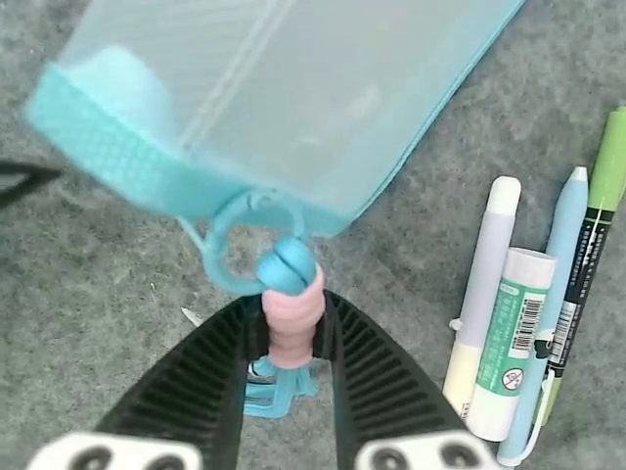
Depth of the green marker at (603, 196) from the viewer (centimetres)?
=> 18.3
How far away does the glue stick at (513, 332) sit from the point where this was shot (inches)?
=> 7.1
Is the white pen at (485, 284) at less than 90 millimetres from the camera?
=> No.
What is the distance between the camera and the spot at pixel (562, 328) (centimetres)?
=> 19.2
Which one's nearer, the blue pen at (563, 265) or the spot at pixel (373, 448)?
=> spot at pixel (373, 448)
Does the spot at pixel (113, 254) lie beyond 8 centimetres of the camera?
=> Yes.
